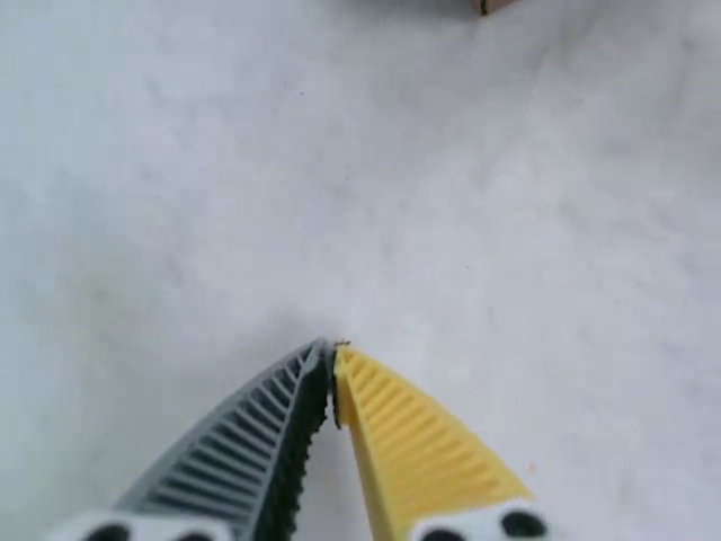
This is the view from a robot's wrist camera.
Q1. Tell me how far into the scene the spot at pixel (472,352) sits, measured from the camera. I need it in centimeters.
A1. Somewhere near 14.2 centimeters.

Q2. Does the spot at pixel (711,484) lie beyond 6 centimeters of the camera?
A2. Yes

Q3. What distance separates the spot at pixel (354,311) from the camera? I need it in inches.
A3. Close to 6.0 inches.

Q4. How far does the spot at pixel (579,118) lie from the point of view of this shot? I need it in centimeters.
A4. 14.2 centimeters from the camera.

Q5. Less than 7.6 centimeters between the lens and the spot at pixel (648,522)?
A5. No

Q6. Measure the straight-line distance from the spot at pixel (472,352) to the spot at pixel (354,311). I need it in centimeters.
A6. Looks like 3.6 centimeters.

